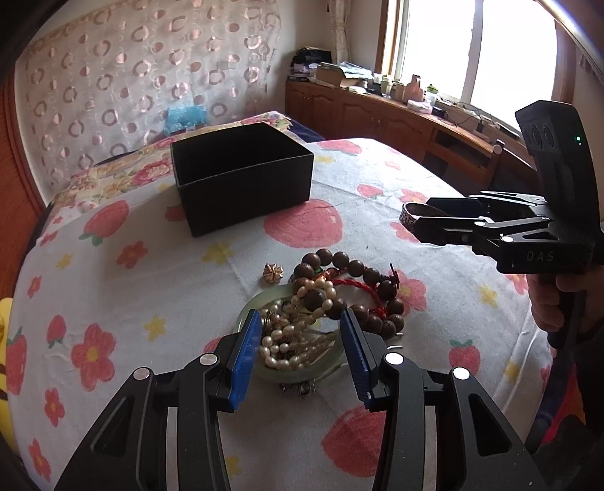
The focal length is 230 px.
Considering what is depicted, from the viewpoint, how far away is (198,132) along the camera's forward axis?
3.594 ft

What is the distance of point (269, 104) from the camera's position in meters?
1.846

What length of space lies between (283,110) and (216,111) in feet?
2.252

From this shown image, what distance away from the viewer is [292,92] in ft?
5.823

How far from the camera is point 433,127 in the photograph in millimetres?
966

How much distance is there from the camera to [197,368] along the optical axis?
6.8cm

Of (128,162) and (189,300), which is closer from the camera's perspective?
(189,300)

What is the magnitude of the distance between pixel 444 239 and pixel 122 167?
134.4 cm

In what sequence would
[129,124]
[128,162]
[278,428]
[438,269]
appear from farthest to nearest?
[129,124] → [128,162] → [438,269] → [278,428]

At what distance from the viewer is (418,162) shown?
1154 mm

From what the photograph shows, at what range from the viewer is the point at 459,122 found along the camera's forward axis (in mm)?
1063

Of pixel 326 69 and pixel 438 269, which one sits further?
pixel 326 69

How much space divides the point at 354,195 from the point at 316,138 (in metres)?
1.000

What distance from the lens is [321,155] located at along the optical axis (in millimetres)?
336

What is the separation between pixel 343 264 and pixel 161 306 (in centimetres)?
14.5

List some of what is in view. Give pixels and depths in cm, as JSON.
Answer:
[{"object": "green dish", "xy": [264, 372], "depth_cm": 11.3}]

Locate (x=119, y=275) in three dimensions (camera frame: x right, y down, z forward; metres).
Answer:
(-0.166, 0.017, 0.164)

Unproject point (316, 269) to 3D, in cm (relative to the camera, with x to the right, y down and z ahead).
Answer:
(1.1, 0.9, 16.6)
